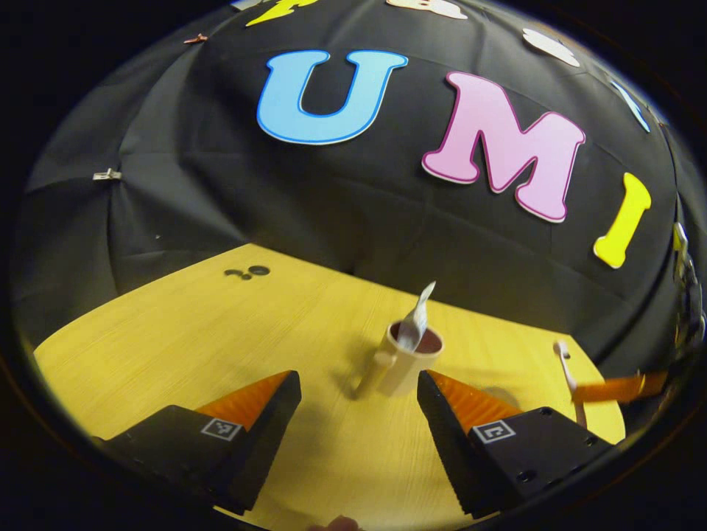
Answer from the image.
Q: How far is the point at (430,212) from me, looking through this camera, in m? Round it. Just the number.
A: 0.46
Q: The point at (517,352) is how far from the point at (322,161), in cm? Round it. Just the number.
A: 65
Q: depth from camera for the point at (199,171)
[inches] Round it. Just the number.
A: 20
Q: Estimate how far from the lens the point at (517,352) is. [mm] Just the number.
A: 405
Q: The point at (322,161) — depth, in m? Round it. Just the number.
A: 0.46
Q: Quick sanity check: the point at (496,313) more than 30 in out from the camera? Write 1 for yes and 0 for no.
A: 0
